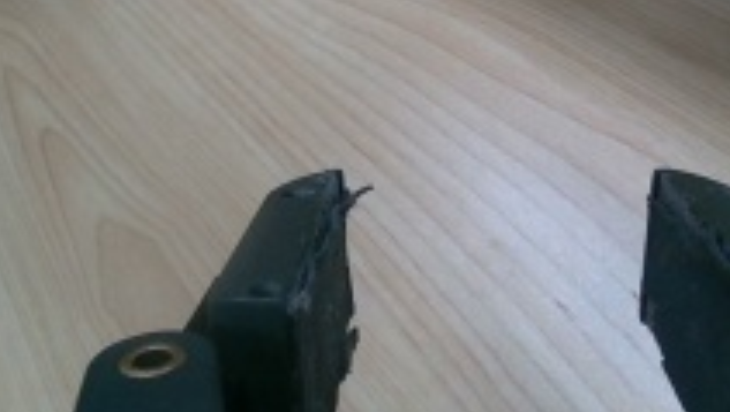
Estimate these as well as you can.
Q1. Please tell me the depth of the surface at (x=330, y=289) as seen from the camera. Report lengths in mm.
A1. I'd estimate 88 millimeters.

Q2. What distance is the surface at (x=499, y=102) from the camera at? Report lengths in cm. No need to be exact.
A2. Maybe 22 centimeters.

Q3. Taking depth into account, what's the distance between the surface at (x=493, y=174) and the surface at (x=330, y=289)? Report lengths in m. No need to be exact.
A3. Close to 0.13 meters.

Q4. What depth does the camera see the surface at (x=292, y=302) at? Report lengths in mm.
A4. Somewhere near 73 millimeters.

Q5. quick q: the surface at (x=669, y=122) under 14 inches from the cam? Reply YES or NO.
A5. YES

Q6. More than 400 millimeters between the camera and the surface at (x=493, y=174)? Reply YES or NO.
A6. NO

